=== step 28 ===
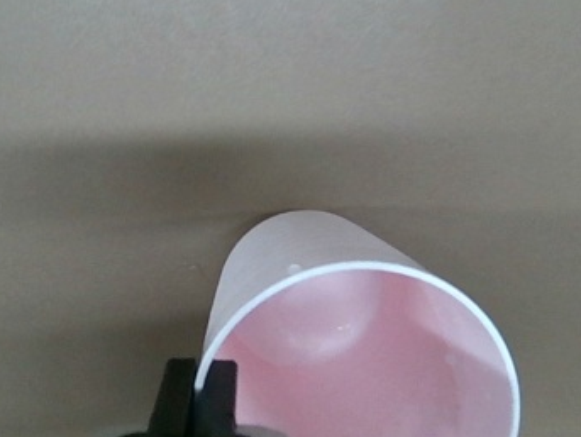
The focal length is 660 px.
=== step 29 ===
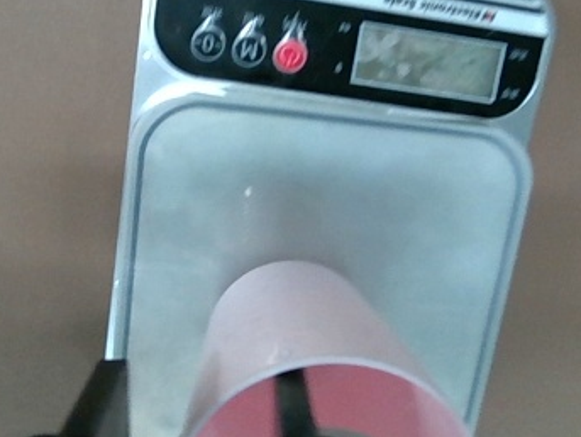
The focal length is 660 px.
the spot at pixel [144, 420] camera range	24.9 centimeters
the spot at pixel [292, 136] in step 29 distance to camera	22.1 centimeters
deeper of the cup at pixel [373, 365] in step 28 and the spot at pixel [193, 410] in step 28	The cup at pixel [373, 365] in step 28
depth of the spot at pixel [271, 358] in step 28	23.9 centimeters
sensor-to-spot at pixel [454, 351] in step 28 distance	18.8 centimeters
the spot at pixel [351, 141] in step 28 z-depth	22.9 centimeters
